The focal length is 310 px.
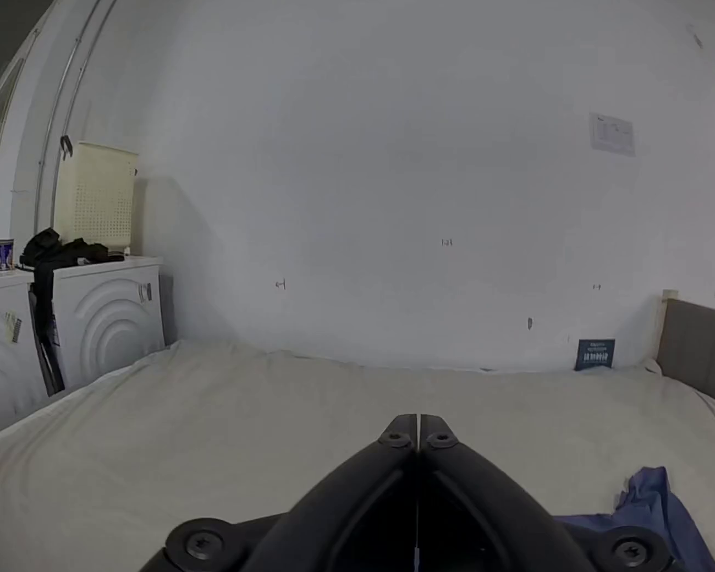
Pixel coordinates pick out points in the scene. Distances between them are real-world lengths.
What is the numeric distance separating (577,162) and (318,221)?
1.031 meters

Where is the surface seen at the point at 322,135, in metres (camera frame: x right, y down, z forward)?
(-0.157, -0.591, 1.150)

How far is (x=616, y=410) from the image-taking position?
0.623 m

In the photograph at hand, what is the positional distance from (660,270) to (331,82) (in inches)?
62.49

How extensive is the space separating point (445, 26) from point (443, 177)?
68.9 centimetres

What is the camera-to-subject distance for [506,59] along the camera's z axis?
92.5 cm

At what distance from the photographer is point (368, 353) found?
1206mm

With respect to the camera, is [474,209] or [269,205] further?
[269,205]

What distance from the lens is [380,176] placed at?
3.658 feet

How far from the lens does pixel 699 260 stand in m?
0.788

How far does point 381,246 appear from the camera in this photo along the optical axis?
3.757 feet

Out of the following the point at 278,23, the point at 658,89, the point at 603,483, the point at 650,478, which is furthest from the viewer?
the point at 278,23

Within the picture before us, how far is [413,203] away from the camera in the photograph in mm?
1097

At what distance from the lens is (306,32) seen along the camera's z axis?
1.107 m

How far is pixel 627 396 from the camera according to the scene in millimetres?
677

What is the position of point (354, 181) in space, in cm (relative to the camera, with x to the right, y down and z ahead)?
(-2.0, -39.1, 114.2)

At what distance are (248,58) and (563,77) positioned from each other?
140.3 cm

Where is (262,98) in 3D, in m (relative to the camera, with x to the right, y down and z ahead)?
(-0.453, -0.805, 1.195)

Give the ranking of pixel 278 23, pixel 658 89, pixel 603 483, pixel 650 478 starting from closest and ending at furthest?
pixel 650 478, pixel 603 483, pixel 658 89, pixel 278 23

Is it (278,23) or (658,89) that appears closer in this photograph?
(658,89)

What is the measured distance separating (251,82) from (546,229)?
1.416 meters

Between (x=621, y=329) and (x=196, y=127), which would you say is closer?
(x=621, y=329)

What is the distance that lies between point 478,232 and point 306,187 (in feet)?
2.247
